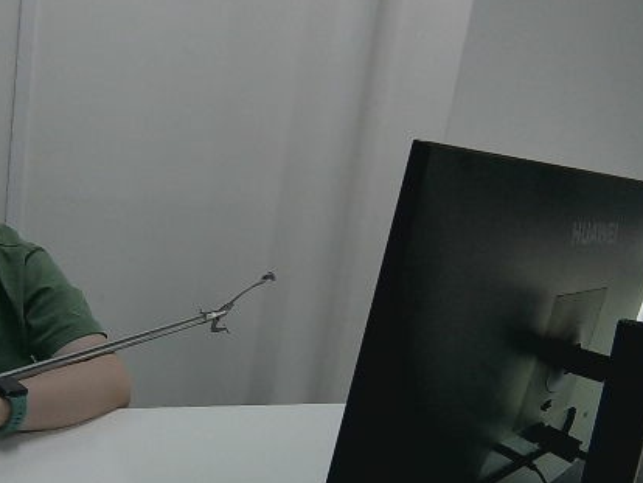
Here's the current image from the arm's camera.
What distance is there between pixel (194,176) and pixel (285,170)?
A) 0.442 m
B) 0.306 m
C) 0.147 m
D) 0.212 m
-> B) 0.306 m
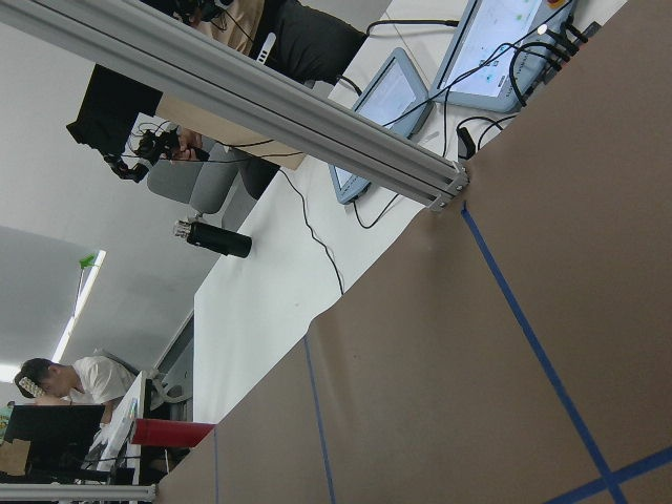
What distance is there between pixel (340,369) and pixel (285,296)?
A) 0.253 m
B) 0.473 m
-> B) 0.473 m
